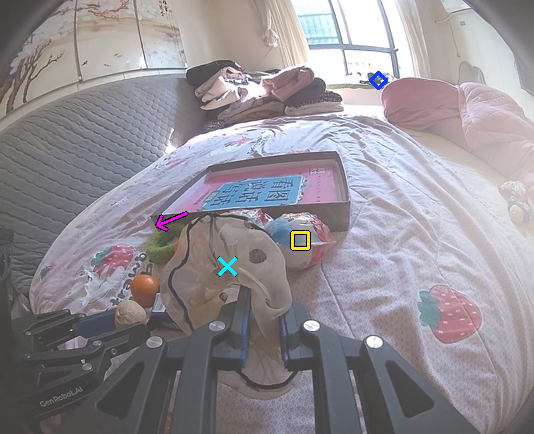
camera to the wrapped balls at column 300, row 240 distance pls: 16.1 centimetres.
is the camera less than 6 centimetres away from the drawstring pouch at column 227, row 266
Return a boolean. False
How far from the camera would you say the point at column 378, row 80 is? 193.4 centimetres.
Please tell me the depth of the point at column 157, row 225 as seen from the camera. 30.7 centimetres.
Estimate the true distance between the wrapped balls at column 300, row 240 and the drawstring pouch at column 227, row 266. 7.1 centimetres.
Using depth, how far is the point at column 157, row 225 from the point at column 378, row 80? 322.1 centimetres.
